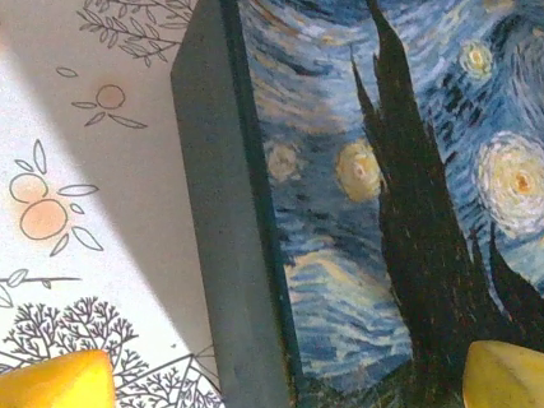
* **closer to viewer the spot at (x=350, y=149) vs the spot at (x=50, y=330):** the spot at (x=350, y=149)
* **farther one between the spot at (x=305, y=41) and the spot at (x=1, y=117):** the spot at (x=1, y=117)
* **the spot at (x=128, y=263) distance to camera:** 5.9 in
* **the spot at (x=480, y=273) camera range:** 4.2 in
